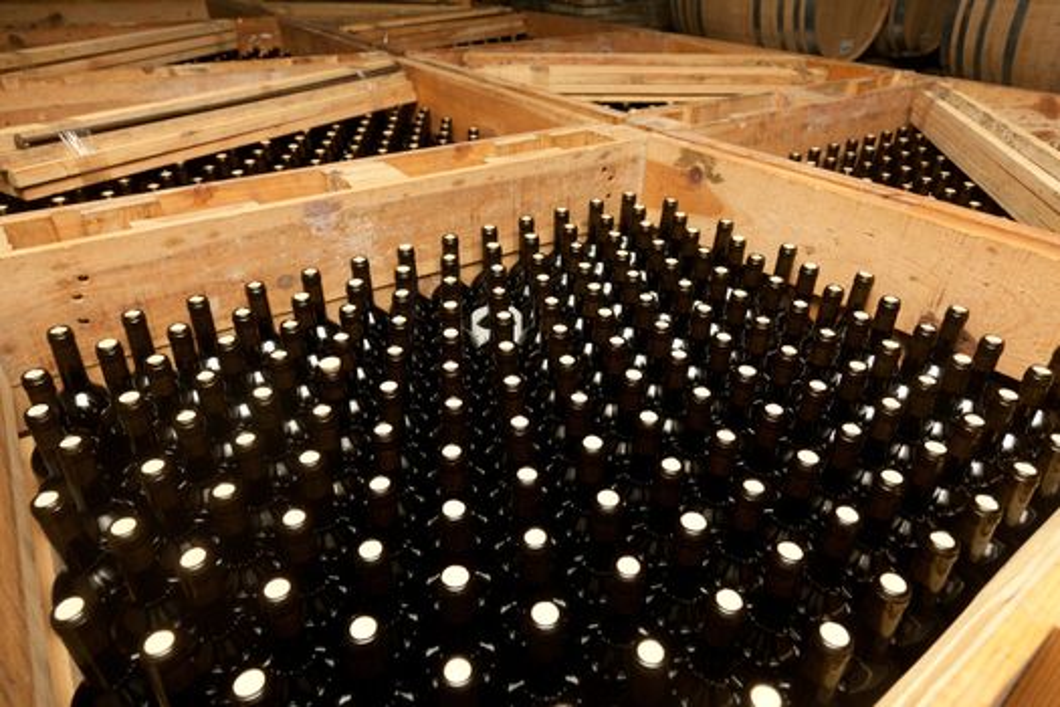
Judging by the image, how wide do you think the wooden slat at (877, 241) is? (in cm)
Approx. 18cm
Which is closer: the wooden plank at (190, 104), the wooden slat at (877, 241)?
The wooden slat
